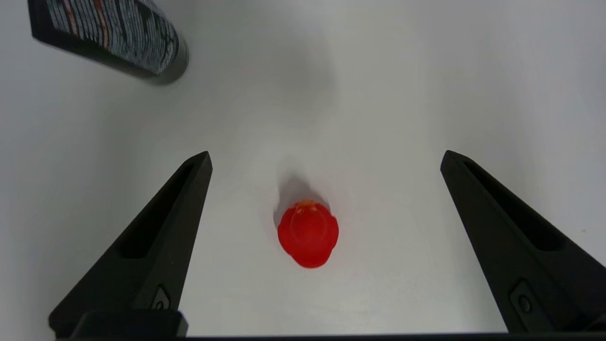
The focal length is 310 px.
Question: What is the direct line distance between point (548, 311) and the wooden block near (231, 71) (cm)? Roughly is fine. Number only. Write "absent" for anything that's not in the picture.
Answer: absent

